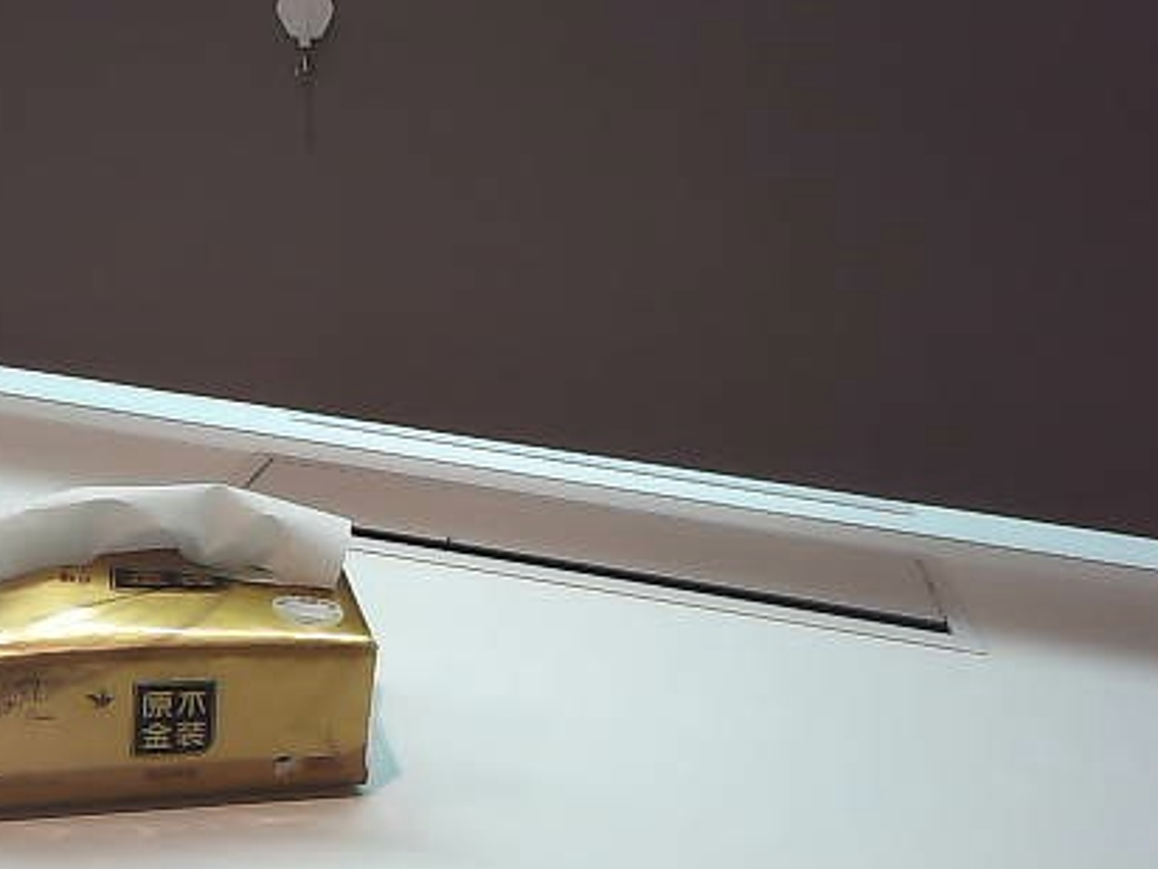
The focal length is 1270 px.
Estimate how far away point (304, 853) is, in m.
0.411
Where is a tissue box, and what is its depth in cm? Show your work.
Position in the image: (144, 679)
Opposite edges: (152, 551), (170, 804)
Apparent span = √((170 - 152)² + (804 - 551)²) = 254 px
Physical span ≈ 8.5 cm
Distance from the camera = focal length × physical span / apparent span = 1270 × 8.5 / 254 = 42.5 cm
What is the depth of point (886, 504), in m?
0.763
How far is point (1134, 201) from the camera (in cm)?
65.4
